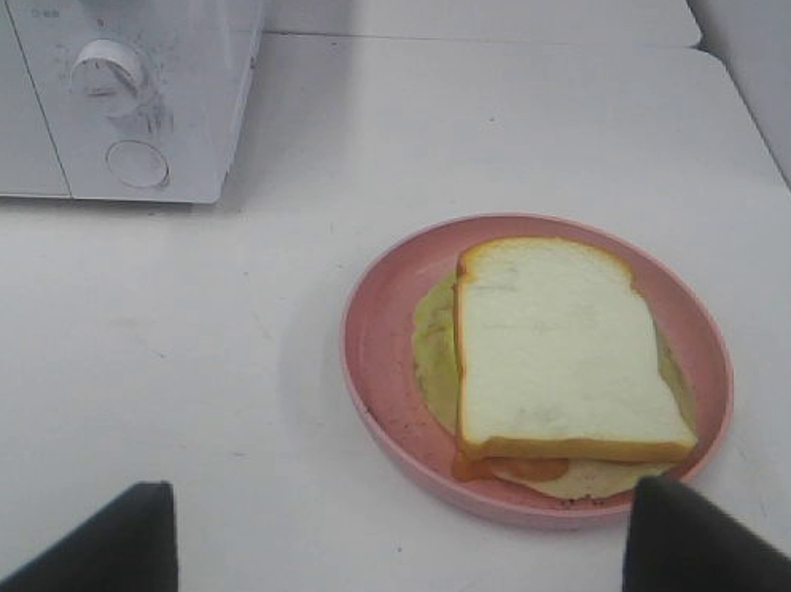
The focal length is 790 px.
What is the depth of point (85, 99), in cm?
43.4
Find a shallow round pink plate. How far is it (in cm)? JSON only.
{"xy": [379, 312], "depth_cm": 46.4}
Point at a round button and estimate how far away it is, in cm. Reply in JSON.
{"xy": [136, 163], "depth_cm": 48.7}
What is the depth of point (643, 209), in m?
0.557
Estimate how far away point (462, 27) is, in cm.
70.2
